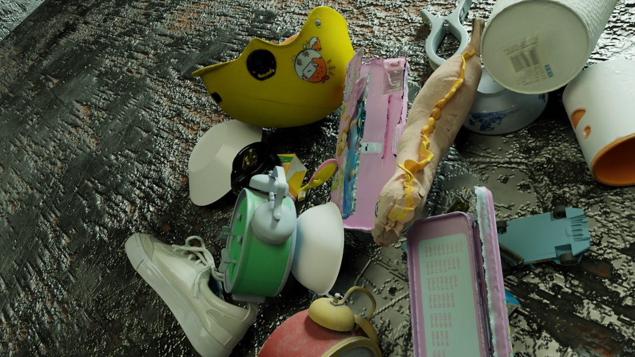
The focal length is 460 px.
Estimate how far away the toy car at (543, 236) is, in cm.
46.1
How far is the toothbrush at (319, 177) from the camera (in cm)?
59.8
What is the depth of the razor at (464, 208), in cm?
47.7
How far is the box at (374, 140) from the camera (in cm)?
55.9
